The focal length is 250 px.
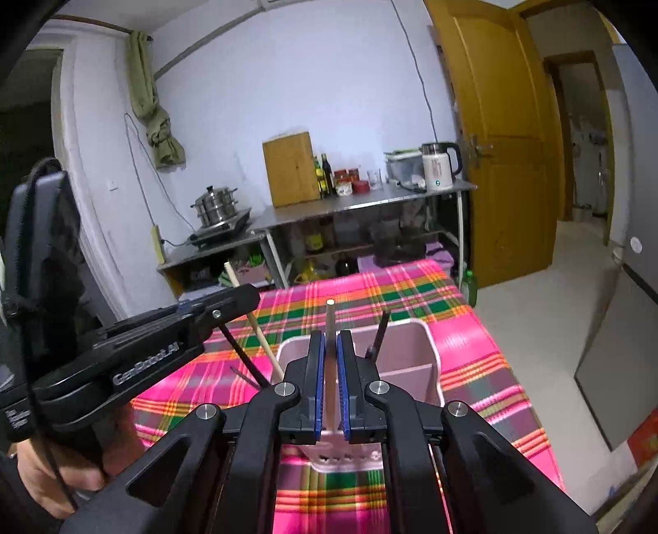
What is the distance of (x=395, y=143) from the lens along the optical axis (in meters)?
1.409

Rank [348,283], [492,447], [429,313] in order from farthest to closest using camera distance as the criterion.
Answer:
1. [348,283]
2. [429,313]
3. [492,447]

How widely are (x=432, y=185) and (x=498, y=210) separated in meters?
0.509

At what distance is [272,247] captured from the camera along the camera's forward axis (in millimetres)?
1279

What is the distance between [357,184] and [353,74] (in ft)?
2.455

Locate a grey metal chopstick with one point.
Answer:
[330, 329]

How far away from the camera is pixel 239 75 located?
3.903 feet

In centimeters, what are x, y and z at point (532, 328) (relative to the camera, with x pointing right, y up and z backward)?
(115.5, -29.5, -106.0)

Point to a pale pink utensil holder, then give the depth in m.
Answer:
[411,348], 0.248 m

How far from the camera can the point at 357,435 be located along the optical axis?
2.57 inches

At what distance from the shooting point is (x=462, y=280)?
4.384ft

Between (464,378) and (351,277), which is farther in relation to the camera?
(351,277)

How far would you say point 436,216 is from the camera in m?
1.525

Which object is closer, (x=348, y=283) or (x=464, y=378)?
(x=464, y=378)

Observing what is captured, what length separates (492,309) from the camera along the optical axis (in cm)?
128.6

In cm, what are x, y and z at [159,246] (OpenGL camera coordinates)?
(-100.5, 17.7, -127.2)

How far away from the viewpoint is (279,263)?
52.75 inches

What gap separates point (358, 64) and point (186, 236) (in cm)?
165.7

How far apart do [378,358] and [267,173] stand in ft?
4.976
